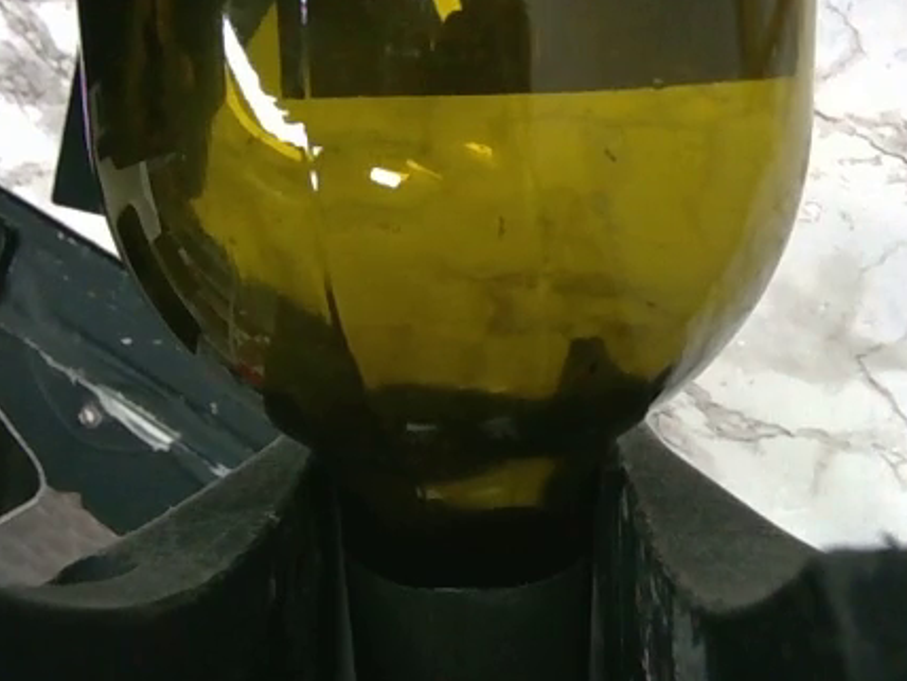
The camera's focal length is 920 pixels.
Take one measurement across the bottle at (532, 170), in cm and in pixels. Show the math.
Real size ≈ 6.9 cm
Opposite edges: (100, 170), (804, 170)
Apparent size = 804 - 100 = 704 px
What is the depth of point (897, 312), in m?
0.350
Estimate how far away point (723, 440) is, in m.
0.372
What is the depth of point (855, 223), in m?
0.354
